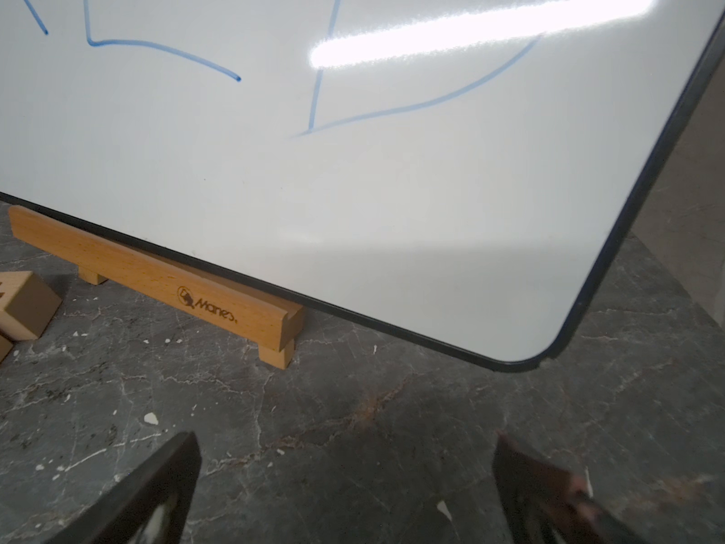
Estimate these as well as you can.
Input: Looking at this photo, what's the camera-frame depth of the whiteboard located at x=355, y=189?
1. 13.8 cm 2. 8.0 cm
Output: 1
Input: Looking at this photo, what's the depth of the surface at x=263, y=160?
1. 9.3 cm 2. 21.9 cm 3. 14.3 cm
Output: 3
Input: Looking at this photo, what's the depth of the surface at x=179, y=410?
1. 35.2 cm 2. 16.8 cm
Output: 2
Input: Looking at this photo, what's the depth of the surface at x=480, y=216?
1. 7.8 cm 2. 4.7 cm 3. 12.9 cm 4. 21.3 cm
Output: 3
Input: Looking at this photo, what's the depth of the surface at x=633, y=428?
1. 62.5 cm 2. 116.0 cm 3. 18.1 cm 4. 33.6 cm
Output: 3
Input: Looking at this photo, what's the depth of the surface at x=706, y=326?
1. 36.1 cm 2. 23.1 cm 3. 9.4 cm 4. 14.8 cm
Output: 2
